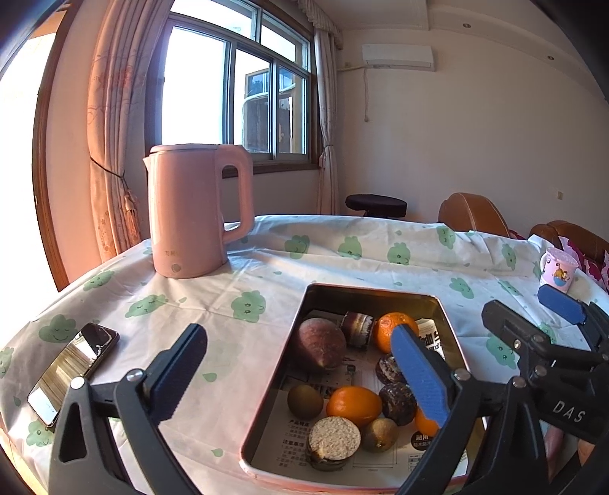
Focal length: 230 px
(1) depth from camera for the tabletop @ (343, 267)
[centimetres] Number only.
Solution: 37.7
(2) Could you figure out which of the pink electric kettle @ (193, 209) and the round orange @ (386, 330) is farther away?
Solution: pink electric kettle
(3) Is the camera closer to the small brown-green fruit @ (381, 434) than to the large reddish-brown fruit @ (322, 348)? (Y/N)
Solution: Y
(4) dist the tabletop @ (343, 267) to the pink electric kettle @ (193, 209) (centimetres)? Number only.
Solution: 25.6
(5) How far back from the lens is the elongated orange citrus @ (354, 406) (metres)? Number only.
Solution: 0.131
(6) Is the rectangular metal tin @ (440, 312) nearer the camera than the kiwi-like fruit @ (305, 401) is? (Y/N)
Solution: N
